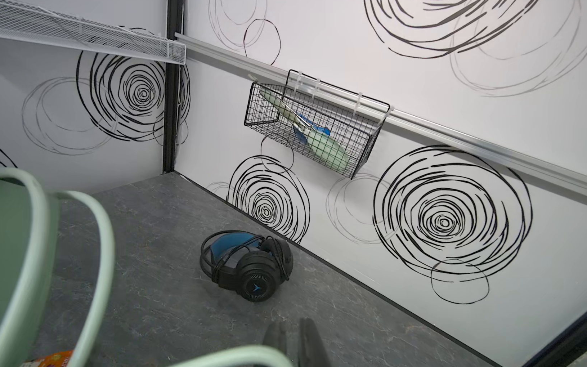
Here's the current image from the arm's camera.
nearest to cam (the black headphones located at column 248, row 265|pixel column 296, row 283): The black headphones located at column 248, row 265
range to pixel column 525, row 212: 50 centimetres
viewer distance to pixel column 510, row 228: 52 centimetres
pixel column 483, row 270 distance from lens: 56 centimetres
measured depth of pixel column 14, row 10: 44 centimetres
